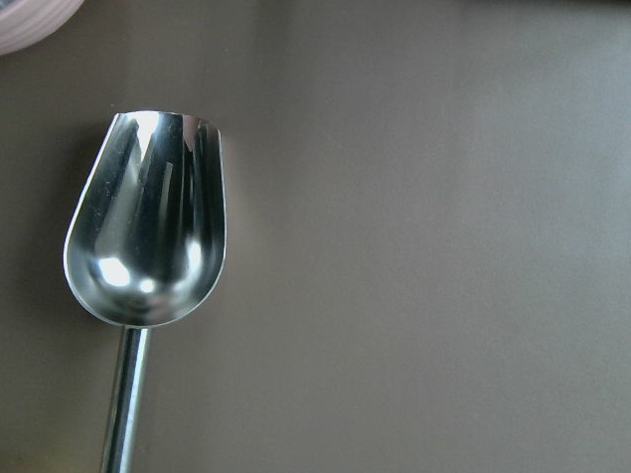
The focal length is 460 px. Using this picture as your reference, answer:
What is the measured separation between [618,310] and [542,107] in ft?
0.556

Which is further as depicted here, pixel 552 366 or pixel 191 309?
pixel 552 366

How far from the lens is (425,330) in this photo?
34.5 cm

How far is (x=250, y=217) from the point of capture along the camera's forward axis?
0.331 metres

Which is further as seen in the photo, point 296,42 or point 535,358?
point 535,358

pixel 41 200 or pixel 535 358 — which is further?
pixel 535 358

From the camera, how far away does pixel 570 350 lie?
355mm

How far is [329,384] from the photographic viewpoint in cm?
33.9

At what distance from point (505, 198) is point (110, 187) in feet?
0.921

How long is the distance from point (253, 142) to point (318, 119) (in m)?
0.050

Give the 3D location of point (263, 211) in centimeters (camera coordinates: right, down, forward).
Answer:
(-3.7, -1.8, 33.2)

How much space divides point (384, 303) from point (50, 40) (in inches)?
11.79

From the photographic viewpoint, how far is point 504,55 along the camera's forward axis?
34.5 centimetres

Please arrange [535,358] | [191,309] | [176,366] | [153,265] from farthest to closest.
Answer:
[535,358] → [176,366] → [153,265] → [191,309]

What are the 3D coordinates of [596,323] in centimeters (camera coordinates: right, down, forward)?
(21.9, 6.8, 35.7)

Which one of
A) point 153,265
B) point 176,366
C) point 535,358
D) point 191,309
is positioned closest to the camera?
point 191,309

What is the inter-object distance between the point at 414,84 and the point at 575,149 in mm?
135

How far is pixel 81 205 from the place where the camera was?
28.8 centimetres

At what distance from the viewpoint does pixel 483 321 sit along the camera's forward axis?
0.349 metres

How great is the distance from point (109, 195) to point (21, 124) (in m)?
0.087

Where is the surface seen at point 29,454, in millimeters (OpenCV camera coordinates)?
(-201, 153, 321)

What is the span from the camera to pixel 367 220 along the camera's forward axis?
1.111 ft

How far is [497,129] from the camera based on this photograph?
346 millimetres
